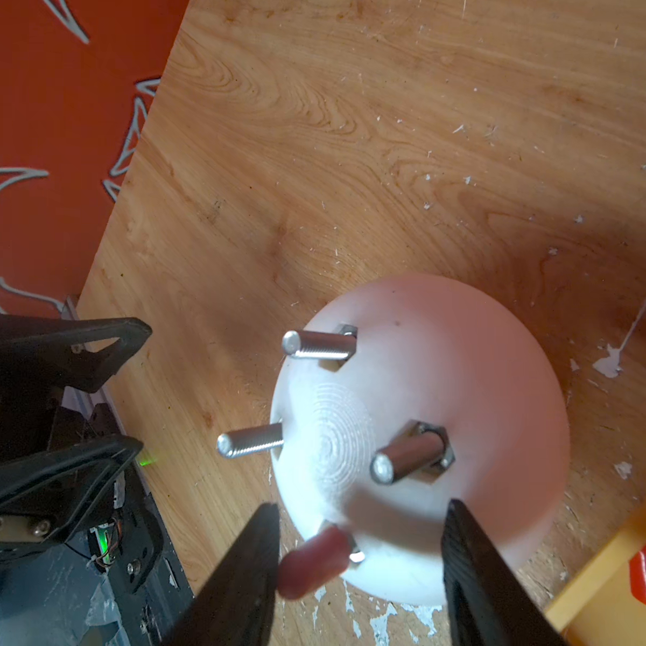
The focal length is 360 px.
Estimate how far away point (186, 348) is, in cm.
36.6
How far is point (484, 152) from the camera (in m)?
0.215
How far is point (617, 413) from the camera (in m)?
0.167
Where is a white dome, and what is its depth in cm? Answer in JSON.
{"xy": [471, 391], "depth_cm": 10.5}
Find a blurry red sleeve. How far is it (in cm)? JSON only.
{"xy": [310, 561], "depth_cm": 9.4}
